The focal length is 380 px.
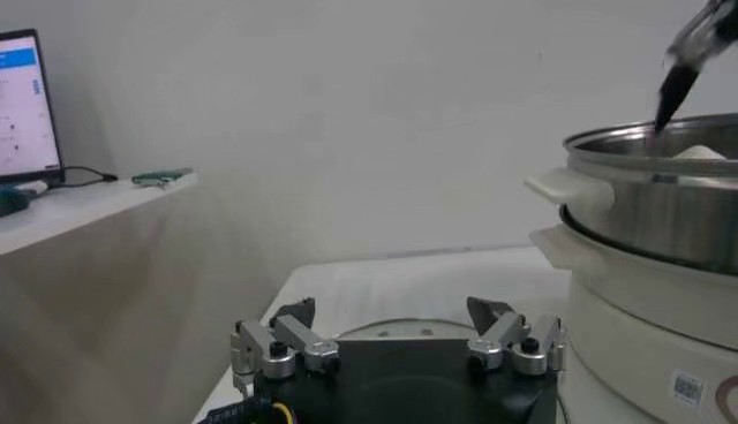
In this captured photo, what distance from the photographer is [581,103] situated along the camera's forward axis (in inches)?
23.94

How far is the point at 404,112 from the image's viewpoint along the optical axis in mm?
638

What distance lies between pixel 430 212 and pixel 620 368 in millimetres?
404

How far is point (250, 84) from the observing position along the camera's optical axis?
0.65 metres

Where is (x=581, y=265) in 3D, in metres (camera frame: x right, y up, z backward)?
(0.177, -0.042, -0.319)

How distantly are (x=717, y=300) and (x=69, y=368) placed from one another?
1.12 m

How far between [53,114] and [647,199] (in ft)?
2.79

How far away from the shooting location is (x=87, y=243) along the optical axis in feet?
2.48

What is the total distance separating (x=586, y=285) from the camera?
0.34m

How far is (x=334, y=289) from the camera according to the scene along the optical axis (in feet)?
2.00

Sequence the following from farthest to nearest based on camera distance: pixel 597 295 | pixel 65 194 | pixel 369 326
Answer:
pixel 65 194 > pixel 369 326 > pixel 597 295

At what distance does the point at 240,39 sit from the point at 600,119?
609 millimetres

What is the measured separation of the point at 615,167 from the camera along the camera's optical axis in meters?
0.28

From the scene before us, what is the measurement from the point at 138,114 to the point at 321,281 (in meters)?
0.45

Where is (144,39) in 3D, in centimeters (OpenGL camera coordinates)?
(-39.2, 30.2, -64.5)

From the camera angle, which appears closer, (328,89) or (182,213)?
(328,89)

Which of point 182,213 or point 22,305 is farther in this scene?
point 22,305

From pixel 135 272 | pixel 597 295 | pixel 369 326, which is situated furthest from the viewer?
pixel 135 272

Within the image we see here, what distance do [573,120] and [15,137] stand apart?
94.5 centimetres

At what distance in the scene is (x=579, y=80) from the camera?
59.9 centimetres

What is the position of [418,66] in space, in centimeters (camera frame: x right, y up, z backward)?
(7.4, 24.3, -61.6)

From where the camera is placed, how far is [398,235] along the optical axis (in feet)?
2.29

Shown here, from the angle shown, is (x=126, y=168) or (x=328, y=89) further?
(x=126, y=168)
